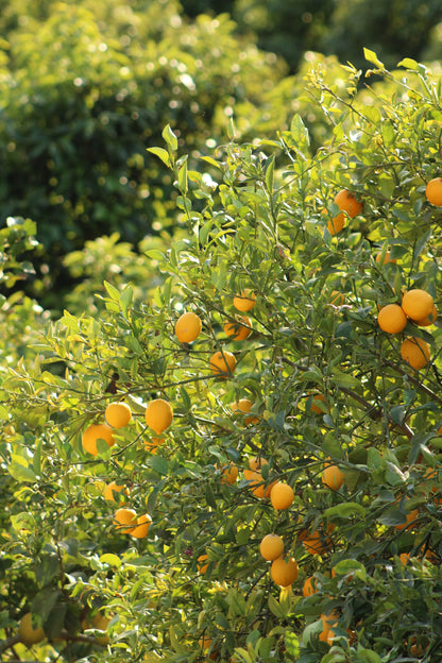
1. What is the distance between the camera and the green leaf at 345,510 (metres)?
2.575
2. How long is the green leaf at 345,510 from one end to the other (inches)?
3.7
